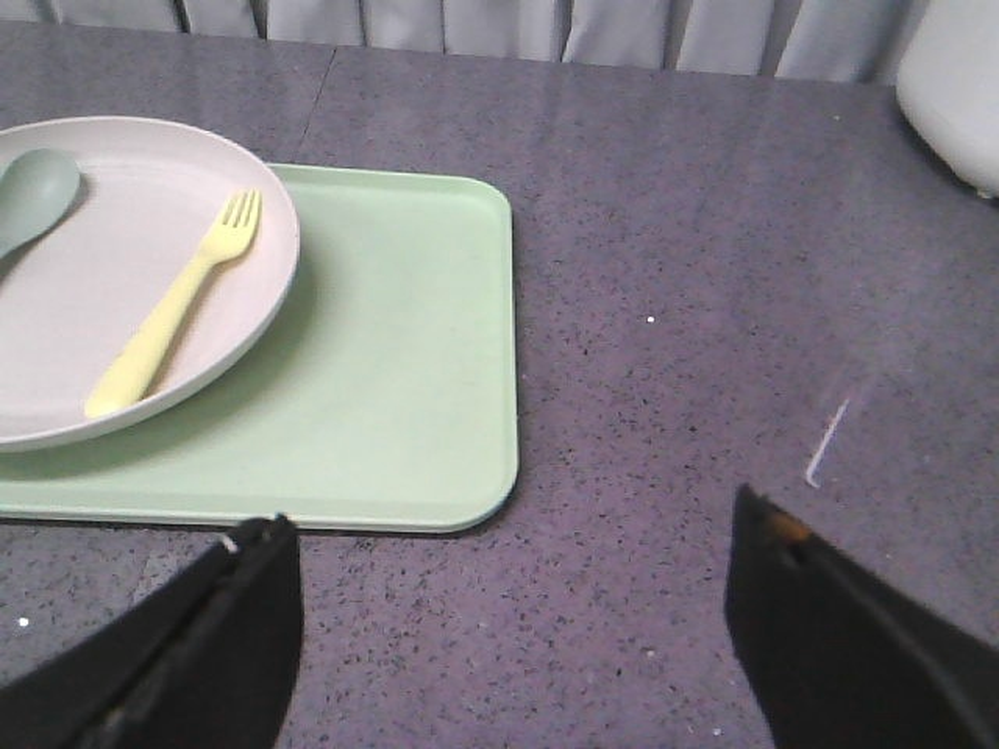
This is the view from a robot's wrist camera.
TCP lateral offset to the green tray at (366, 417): Left 0.065 metres
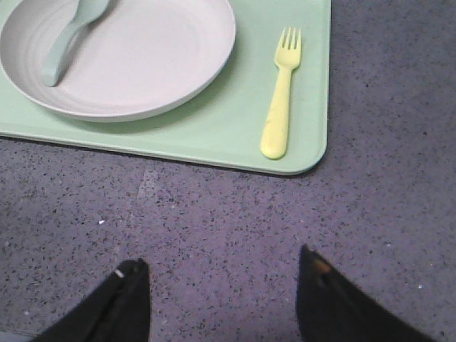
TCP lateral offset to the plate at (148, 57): Left 0.070 metres
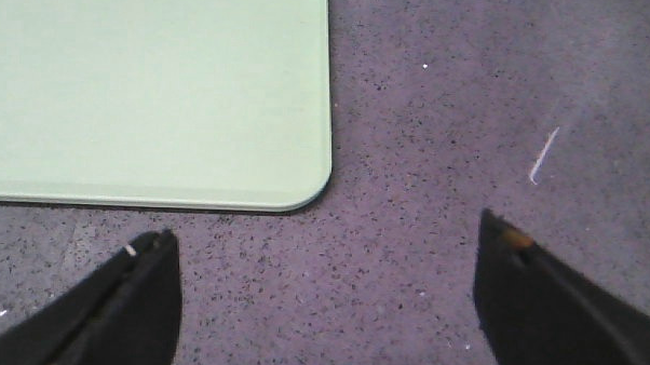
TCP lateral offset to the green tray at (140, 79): Left 0.130 metres
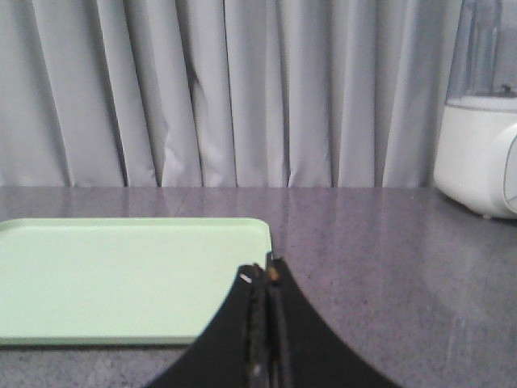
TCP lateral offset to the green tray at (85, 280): Left 0.183 metres
